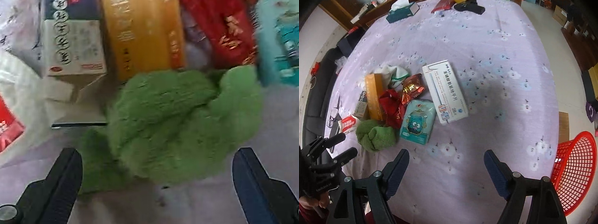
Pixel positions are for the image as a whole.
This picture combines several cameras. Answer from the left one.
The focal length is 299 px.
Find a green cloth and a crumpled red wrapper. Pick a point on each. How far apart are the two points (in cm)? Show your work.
Green cloth: pixel (184, 122), depth: about 15.1 cm
Crumpled red wrapper: pixel (221, 16), depth: about 20.3 cm
Offset in the image plane: about 7.3 cm
Depth offset = 20.3 - 15.1 = 5.2 cm
Total distance = sqrt(offset in the image plane^2 + depth offset^2) = sqrt(7.3^2 + 5.2^2) = 9.0 cm
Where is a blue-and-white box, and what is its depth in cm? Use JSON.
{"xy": [70, 25], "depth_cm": 17.6}
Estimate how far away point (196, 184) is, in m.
0.192
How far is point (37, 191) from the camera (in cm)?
8.7
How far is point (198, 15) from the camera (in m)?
0.189
